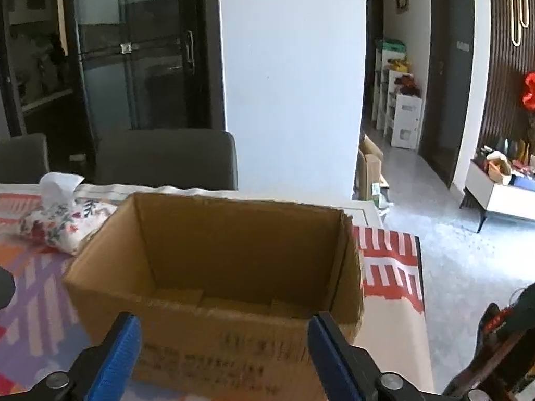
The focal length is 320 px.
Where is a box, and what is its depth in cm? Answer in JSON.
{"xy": [223, 284], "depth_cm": 38.5}
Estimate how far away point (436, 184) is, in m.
2.311
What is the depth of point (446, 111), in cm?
229.4
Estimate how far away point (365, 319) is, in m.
0.364
